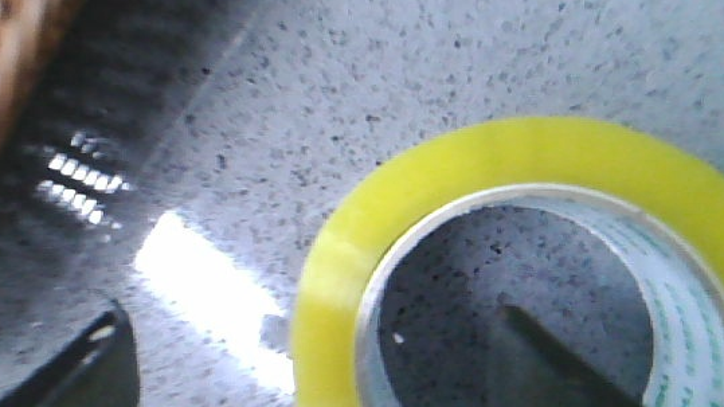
Compared with the jaws, the tape is off to the right.
From the hand camera's perspective, the tape is offset from the gripper centerline by 1.6 centimetres up.
The range from the camera to the tape is 14.2 centimetres.
